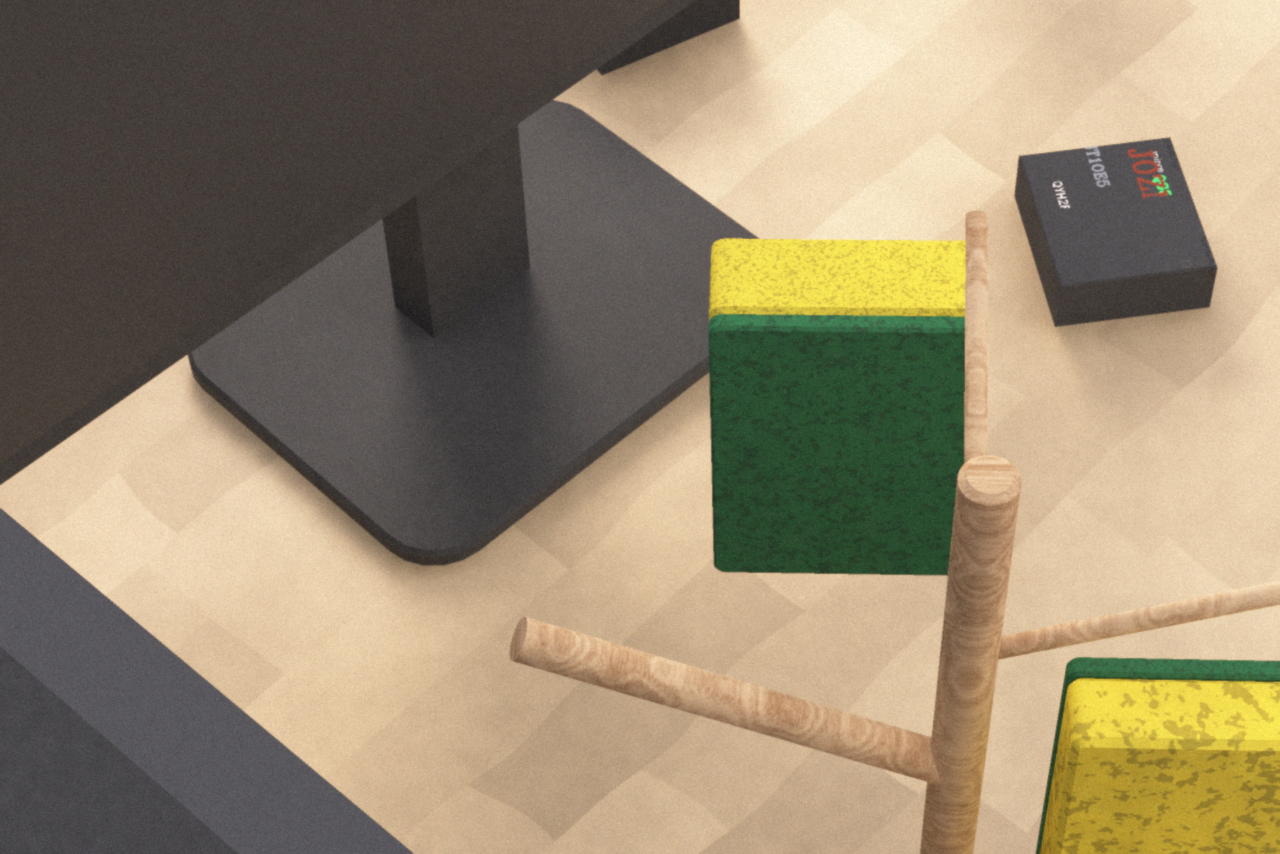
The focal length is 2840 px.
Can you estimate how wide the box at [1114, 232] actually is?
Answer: Roughly 7.2 centimeters
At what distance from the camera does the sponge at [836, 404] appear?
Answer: Roughly 79.6 centimeters
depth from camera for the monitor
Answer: Roughly 103.6 centimeters
